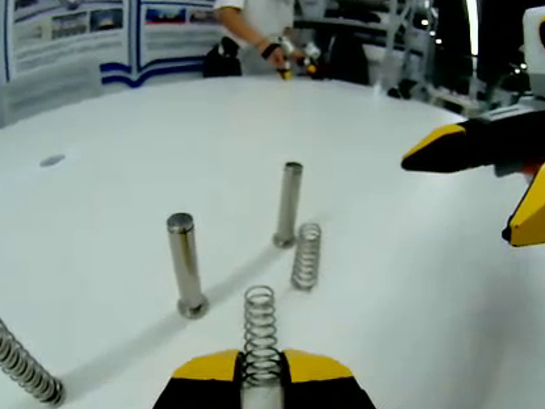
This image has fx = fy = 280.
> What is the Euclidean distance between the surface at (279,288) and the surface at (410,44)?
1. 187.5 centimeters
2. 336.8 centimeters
2.
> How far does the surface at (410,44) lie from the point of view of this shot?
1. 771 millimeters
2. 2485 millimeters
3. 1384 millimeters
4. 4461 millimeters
2.
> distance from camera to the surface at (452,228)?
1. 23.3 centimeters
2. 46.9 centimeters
1.
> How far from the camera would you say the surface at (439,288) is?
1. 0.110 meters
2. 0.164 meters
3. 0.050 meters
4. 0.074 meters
2.
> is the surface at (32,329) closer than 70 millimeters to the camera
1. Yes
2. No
2.
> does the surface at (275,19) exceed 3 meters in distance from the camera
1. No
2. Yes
1.
